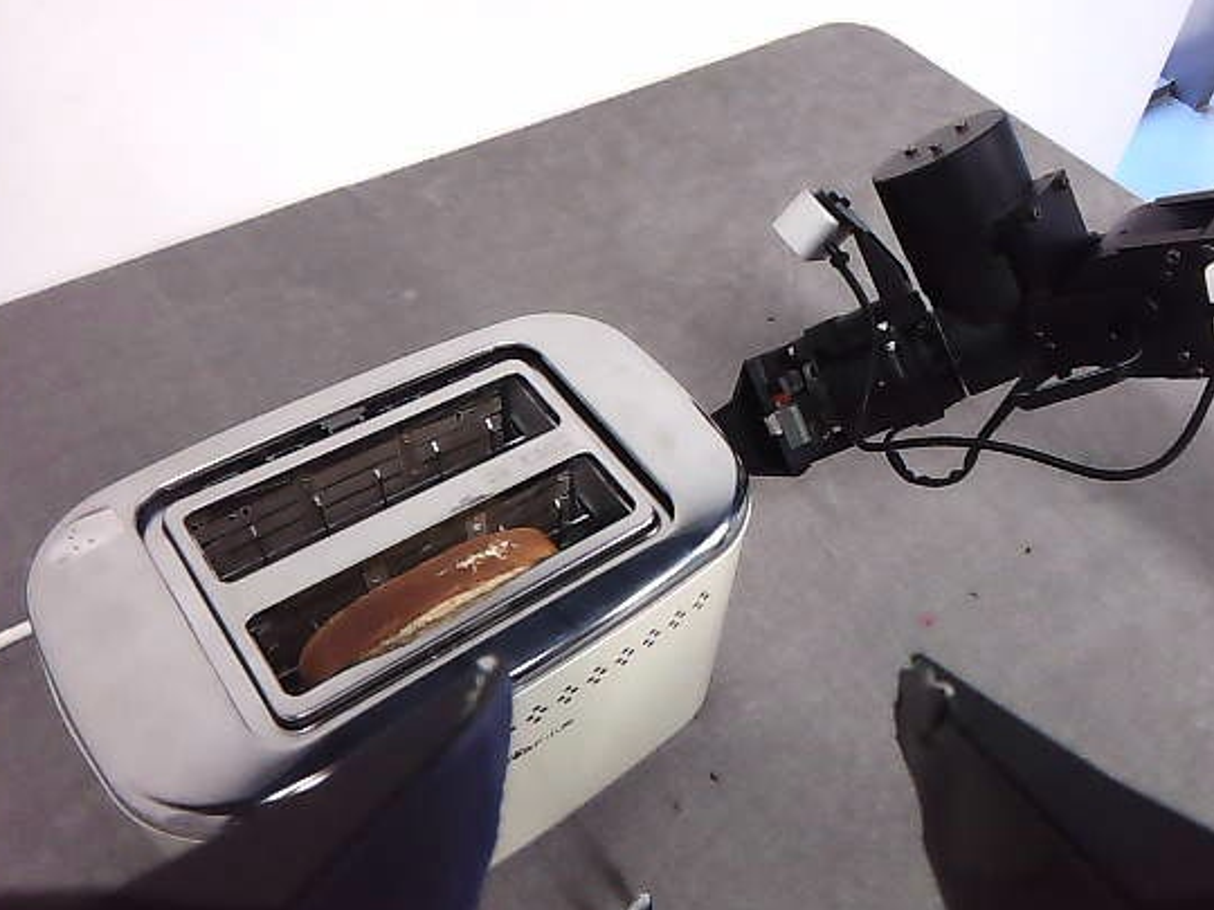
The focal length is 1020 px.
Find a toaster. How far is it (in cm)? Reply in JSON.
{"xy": [626, 648], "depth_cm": 38.9}
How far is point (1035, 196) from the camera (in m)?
0.44
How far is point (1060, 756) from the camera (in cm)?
10.2
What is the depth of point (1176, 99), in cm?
267.7
